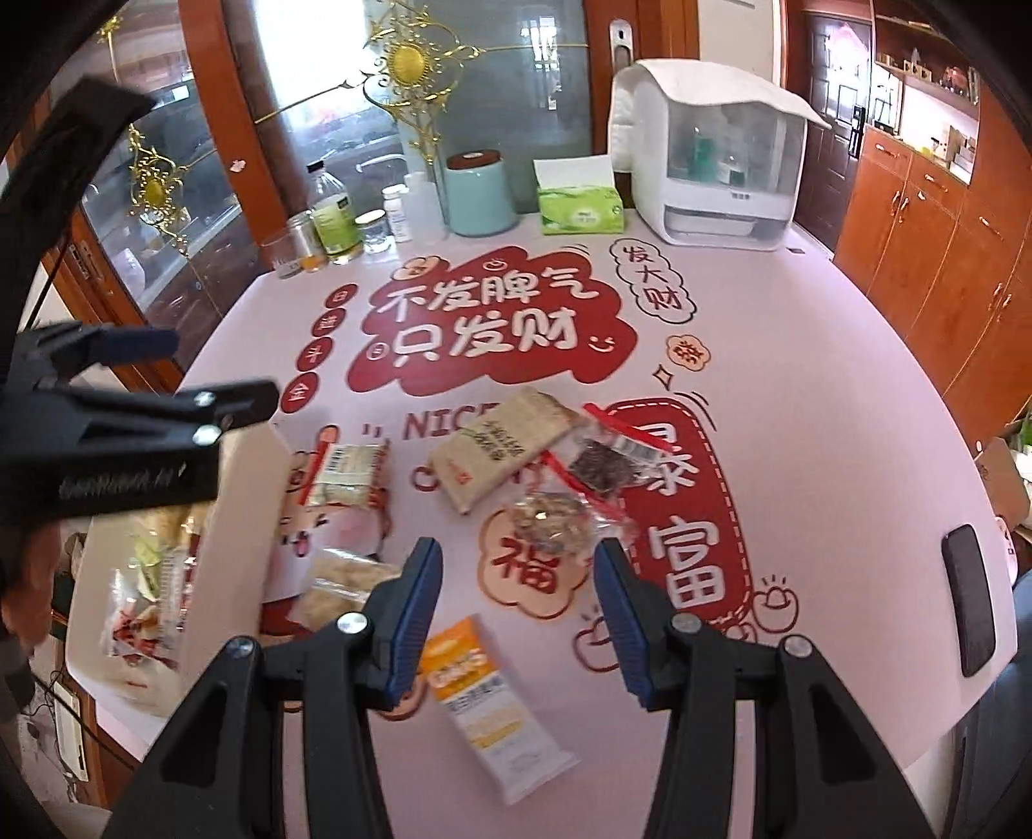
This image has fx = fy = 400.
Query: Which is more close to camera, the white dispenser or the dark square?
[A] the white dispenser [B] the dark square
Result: B
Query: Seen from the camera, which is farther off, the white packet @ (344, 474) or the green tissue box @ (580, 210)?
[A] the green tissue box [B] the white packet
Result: A
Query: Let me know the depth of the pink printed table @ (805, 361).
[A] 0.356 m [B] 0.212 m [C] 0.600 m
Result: A
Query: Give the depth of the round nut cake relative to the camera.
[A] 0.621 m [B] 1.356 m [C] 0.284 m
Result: C
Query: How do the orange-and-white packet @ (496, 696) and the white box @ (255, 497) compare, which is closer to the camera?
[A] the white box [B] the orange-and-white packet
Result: B
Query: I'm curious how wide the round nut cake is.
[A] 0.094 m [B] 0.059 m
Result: B
